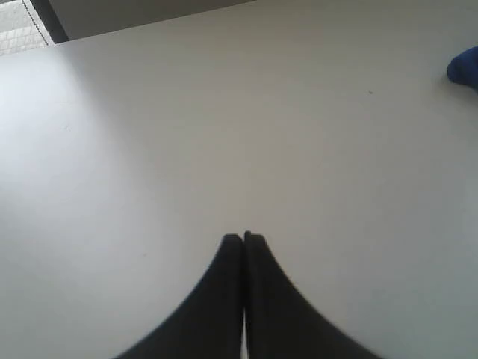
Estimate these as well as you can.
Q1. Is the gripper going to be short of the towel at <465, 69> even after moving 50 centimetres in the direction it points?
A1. No

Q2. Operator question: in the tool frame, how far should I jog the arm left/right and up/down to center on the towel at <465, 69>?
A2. The in-plane displacement from the gripper axis to the towel at <465, 69> amounts to 8.3 inches right and 1.3 inches up.

